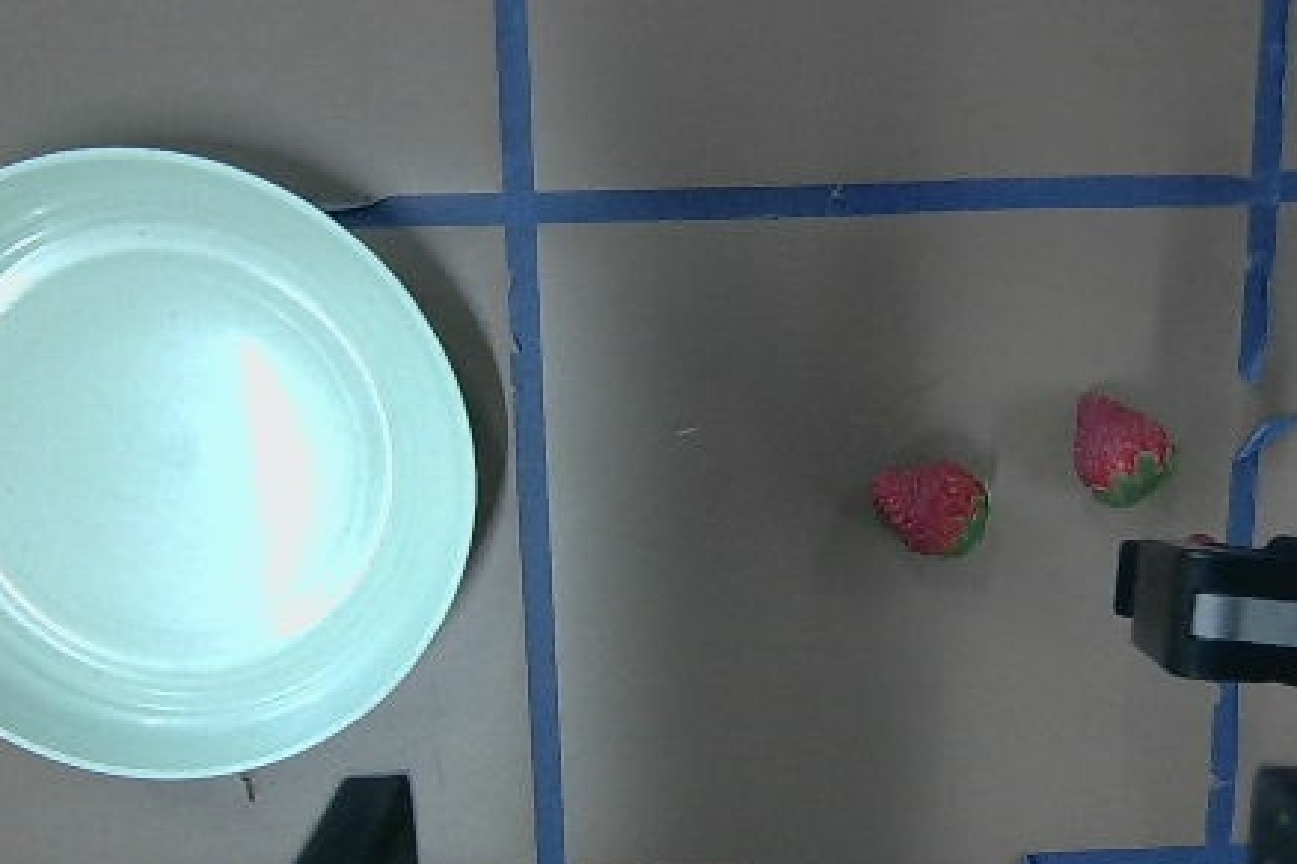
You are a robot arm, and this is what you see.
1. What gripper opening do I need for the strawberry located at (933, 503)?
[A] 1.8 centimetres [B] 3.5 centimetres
B
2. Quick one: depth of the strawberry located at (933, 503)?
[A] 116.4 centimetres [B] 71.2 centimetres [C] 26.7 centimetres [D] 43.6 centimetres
D
